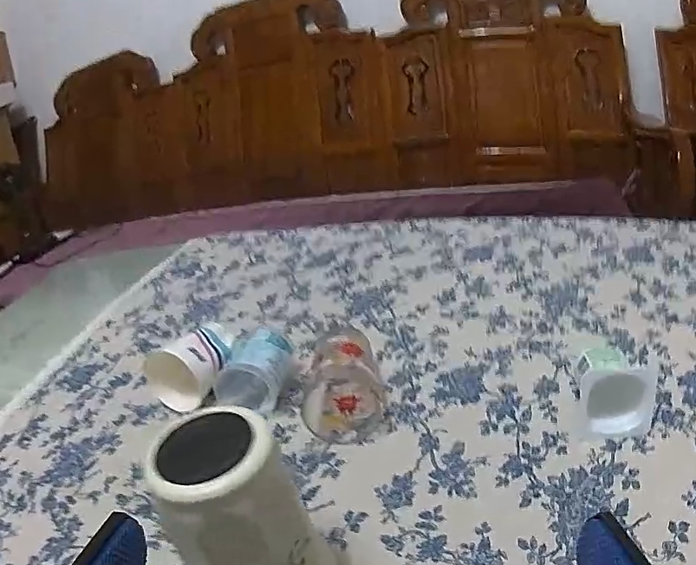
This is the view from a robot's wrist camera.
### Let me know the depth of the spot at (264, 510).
0.23 metres, roughly.

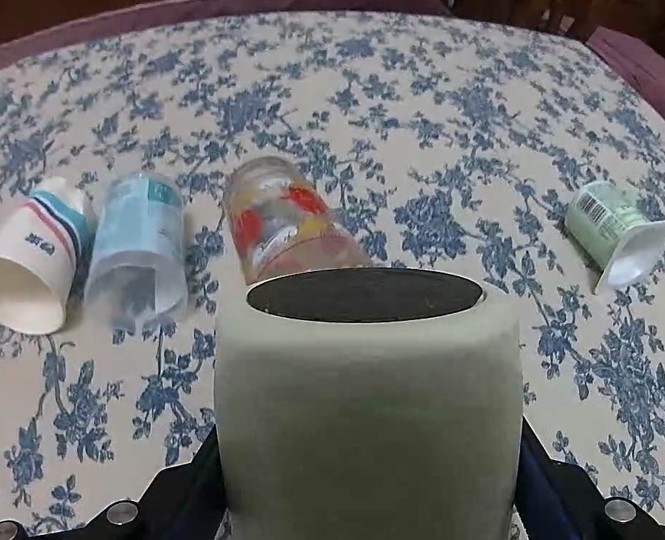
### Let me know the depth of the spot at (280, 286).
0.10 metres, roughly.

